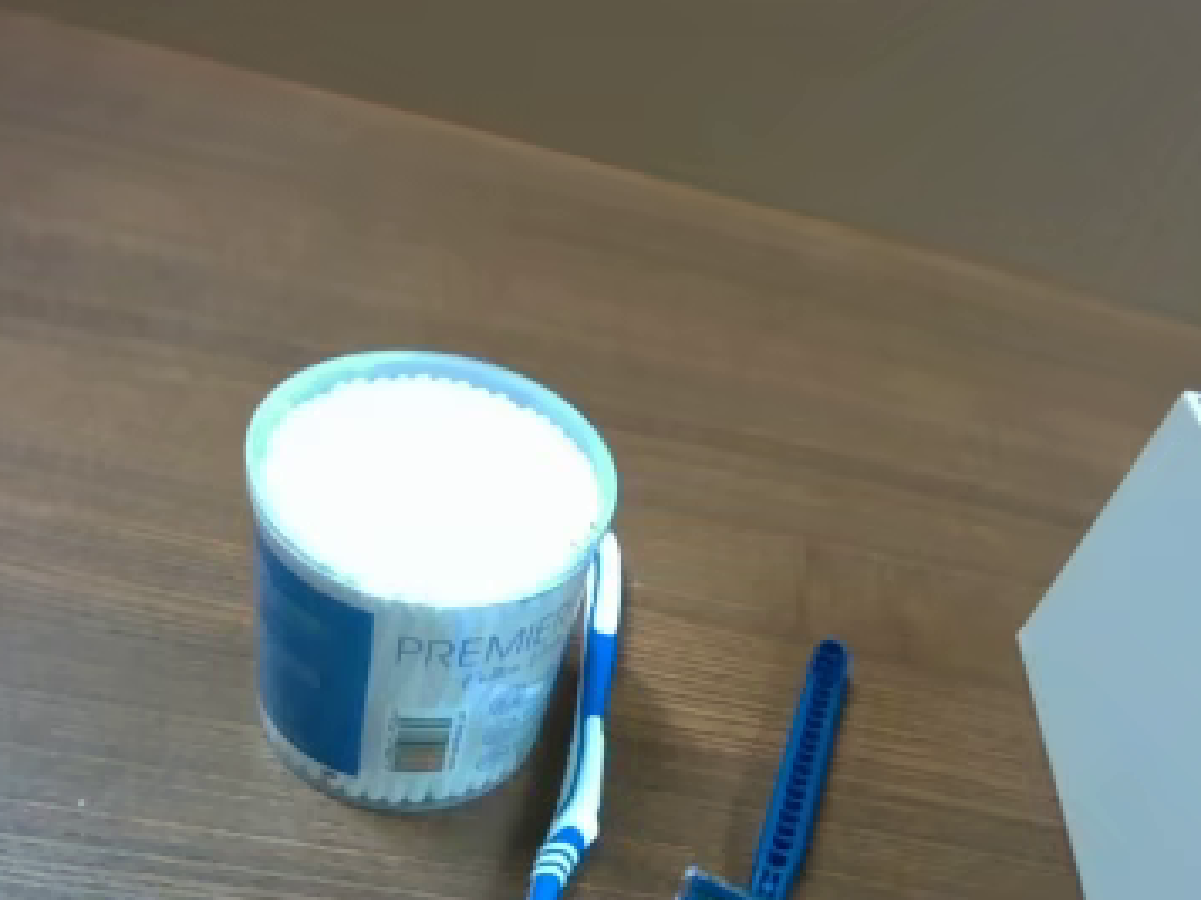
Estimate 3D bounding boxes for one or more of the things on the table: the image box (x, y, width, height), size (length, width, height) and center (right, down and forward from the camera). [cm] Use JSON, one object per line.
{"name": "cotton swab container", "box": [246, 351, 371, 458], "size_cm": [7.6, 7.1, 8.3], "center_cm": [-4.3, 3.5, 26.4]}

